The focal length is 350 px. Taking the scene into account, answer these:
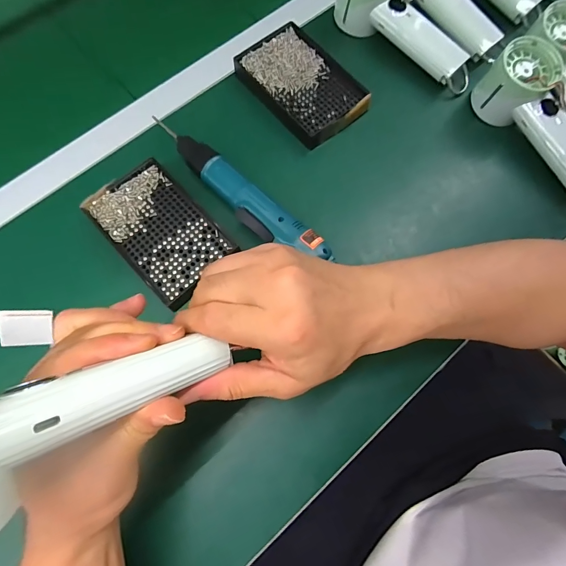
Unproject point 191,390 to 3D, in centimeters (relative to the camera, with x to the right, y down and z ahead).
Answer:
(-5.2, 6.1, 20.5)

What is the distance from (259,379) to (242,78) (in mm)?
362

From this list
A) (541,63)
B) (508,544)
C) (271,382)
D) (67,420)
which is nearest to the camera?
(67,420)

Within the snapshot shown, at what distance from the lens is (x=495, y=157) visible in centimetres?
39.4

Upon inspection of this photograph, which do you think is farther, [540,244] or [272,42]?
[272,42]

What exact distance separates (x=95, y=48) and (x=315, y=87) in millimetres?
316

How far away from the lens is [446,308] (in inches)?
9.32

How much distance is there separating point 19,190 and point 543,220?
560 millimetres

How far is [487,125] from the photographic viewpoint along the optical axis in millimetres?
396

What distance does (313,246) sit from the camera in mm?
326

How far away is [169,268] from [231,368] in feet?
0.546

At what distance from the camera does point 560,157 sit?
35.5 cm

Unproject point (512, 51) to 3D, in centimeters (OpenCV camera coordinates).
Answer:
(23.8, -24.0, 35.7)

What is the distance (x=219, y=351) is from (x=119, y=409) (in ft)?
0.190

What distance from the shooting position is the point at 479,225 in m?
0.370

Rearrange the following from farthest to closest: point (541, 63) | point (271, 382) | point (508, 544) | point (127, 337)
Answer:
1. point (541, 63)
2. point (508, 544)
3. point (271, 382)
4. point (127, 337)

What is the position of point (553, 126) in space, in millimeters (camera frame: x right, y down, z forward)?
(283, -164, 361)

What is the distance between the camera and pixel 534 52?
359 millimetres

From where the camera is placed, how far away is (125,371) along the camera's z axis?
17.5cm

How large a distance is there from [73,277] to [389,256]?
0.344 meters

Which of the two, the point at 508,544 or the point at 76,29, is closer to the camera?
the point at 508,544

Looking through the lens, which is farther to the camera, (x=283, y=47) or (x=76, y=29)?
(x=76, y=29)

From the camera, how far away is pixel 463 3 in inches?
15.84
